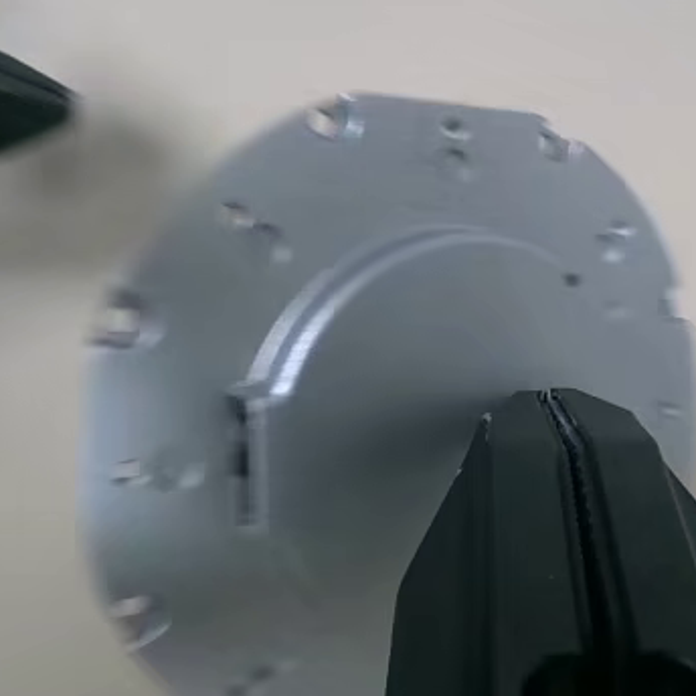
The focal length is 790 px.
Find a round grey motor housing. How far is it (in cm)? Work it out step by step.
Position in the image: (393, 266)
Endpoints: (119, 625), (610, 172)
Apparent size = √((610 − 119)² + (625 − 172)²) = 668 px
Actual size ≈ 8.6 cm
Depth = focal length × actual size / apparent size = 790 × 8.6 / 668 = 10.2 cm
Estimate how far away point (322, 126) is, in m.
0.094
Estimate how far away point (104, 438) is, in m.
0.083
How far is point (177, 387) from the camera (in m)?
0.086
